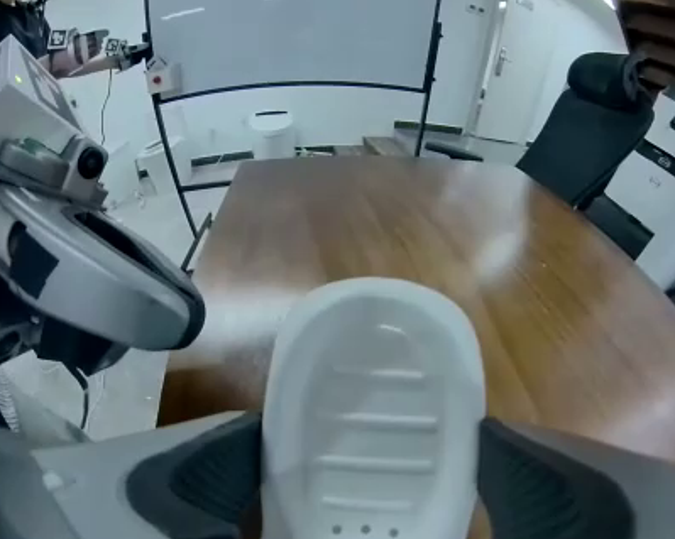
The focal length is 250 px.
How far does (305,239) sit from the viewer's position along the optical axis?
25.9cm

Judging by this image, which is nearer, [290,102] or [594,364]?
[594,364]

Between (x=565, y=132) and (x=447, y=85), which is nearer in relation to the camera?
(x=565, y=132)

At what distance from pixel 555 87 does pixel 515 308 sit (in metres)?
4.284

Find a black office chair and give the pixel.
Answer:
[598,117]

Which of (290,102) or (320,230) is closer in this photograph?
(320,230)

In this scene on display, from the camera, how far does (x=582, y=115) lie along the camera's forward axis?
0.516m

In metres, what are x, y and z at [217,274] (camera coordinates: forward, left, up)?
(0.221, 0.107, -0.003)

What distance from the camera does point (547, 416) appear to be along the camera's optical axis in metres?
0.118

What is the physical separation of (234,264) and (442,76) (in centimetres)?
333.5

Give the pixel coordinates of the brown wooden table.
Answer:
(572, 284)

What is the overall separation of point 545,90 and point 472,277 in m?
4.160

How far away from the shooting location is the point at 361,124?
2646 millimetres

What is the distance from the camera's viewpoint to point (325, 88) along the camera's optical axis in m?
2.324

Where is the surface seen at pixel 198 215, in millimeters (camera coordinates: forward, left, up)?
(1914, 1091, 432)

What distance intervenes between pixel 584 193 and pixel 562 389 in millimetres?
639

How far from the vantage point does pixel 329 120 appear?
2.575m

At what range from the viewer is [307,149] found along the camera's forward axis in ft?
9.071

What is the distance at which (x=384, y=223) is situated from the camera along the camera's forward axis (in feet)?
0.926

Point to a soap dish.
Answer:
(373,470)
